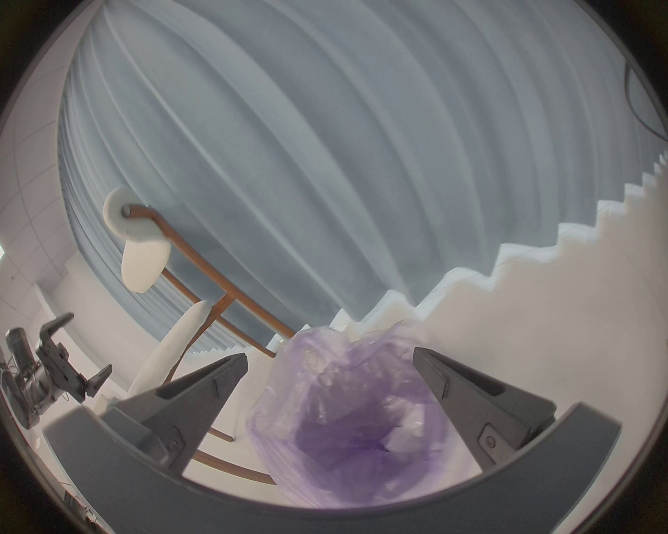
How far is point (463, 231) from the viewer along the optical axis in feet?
1.191

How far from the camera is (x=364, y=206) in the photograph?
332 millimetres

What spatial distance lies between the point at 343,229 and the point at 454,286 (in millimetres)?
368

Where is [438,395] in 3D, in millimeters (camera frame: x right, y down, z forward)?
(49, 60, 65)

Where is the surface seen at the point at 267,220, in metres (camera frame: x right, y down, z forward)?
(-0.153, -0.109, 0.402)

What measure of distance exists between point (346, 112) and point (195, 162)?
418 millimetres

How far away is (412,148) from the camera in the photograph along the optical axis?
295 millimetres

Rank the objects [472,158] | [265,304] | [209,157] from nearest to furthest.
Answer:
[472,158] < [209,157] < [265,304]

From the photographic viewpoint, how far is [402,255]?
397mm

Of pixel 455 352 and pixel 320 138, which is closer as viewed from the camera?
pixel 320 138

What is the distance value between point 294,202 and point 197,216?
28.3cm

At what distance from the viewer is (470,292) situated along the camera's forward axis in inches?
16.71

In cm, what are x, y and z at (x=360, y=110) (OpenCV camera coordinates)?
(5.2, -29.2, 26.6)

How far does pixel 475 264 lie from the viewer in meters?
0.407

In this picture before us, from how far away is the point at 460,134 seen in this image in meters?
0.215

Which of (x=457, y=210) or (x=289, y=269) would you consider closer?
(x=457, y=210)

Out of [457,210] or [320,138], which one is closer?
[320,138]

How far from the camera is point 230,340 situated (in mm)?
947

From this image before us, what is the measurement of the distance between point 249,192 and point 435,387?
44.8 cm

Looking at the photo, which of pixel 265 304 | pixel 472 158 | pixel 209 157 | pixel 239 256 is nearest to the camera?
pixel 472 158

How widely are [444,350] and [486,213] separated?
329 mm

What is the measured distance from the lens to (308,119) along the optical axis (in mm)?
247

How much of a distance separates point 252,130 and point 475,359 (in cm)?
71.8
